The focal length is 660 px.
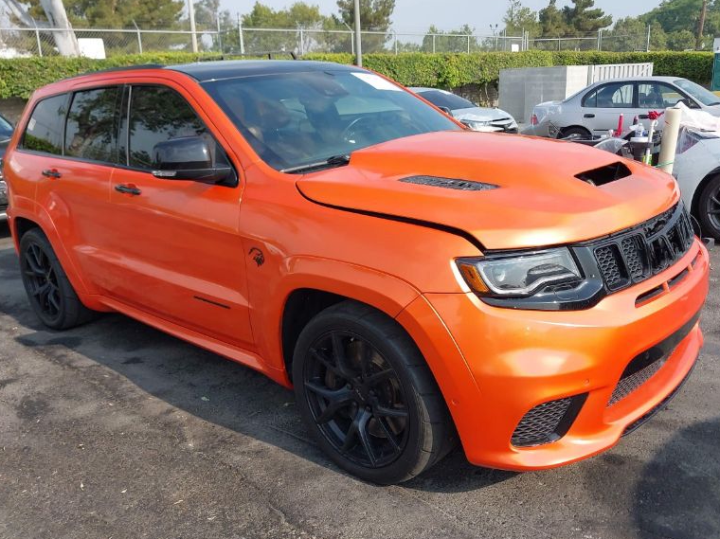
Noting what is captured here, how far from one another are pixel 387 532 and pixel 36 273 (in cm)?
369

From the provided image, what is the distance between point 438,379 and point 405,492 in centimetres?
69

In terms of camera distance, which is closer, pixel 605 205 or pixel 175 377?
pixel 605 205

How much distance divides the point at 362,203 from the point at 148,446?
1725 mm

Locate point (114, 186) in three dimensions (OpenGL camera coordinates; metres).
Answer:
(-1.44, 0.49, -3.84)

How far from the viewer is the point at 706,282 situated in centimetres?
290

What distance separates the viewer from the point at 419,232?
7.93ft

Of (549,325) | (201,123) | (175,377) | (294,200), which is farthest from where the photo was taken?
(175,377)

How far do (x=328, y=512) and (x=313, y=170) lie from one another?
1.53m

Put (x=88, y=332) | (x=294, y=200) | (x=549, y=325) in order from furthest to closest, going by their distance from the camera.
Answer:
(x=88, y=332)
(x=294, y=200)
(x=549, y=325)

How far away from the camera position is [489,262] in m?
2.32

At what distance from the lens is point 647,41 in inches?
1363

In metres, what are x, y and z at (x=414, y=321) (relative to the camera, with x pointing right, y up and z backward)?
(0.20, -0.19, -2.38)

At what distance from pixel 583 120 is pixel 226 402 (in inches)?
405

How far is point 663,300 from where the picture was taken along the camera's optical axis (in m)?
2.52

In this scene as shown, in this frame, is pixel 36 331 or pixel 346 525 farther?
pixel 36 331

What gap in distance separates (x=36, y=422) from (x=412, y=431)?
230cm

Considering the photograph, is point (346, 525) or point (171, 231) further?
point (171, 231)

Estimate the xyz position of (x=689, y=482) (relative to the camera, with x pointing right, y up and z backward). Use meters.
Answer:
(1.38, -0.89, -2.74)

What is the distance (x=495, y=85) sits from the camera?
29.6m

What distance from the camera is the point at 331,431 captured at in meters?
2.99

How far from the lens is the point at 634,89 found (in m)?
11.5

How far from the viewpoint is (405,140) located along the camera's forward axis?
340 cm
